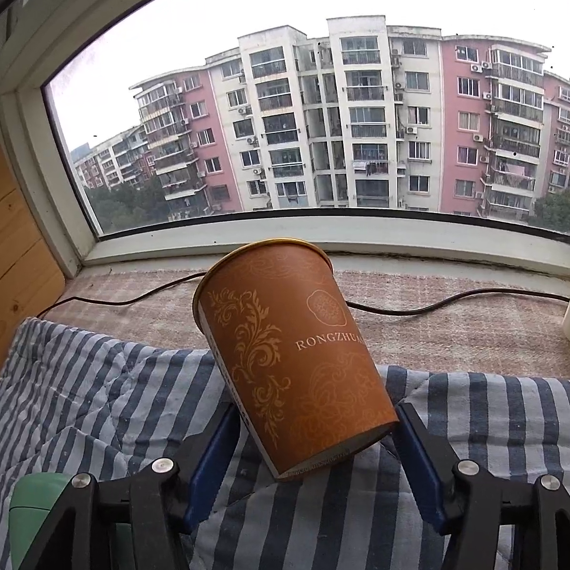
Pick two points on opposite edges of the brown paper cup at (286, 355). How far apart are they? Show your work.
Actual size ≈ 5.5 cm
Endpoints: (227, 384), (354, 323)
Size in pixels = √((354 − 227)² + (384 − 323)²) = 141 px
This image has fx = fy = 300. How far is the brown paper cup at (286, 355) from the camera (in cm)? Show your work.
Distance from the camera = focal length × actual size ÷ size in pixels = 300 × 5.5 ÷ 141 = 11.7 cm
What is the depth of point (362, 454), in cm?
12.5
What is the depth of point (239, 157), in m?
0.27
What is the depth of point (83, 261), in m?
0.35
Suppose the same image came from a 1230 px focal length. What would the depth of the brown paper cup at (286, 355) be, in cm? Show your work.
Distance from the camera = focal length × actual size ÷ size in pixels = 1230 × 5.5 ÷ 141 = 48.0 cm
